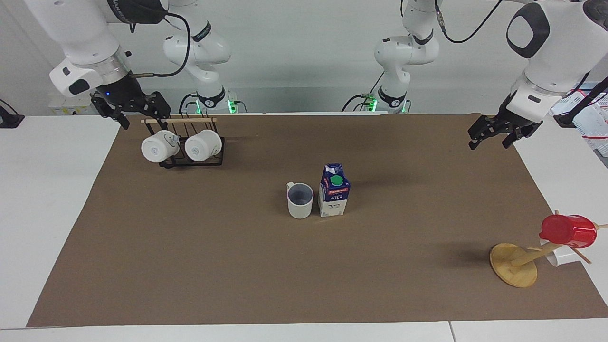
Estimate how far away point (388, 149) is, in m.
1.142
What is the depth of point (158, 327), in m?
0.772
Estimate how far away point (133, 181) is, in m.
1.036
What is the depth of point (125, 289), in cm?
82.2
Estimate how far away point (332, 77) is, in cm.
184.8
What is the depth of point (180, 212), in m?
0.967
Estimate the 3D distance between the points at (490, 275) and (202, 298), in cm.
84.4
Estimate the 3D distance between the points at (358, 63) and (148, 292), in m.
1.574
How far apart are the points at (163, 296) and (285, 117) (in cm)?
78.4
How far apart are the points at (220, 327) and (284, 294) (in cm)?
18.7
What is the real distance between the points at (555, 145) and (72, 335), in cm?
176.6
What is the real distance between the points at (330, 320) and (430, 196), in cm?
53.5
